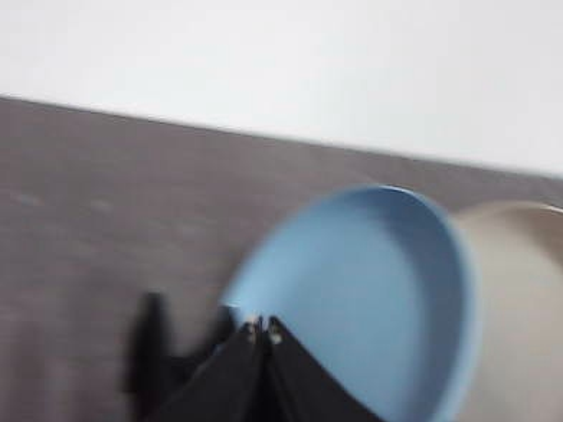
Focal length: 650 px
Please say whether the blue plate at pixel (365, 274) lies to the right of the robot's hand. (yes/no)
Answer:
Yes.
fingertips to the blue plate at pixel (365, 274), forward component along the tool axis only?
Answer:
About 9.6 in.
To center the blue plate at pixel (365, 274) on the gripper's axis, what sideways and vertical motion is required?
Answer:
2.5 in right and 4.2 in down.
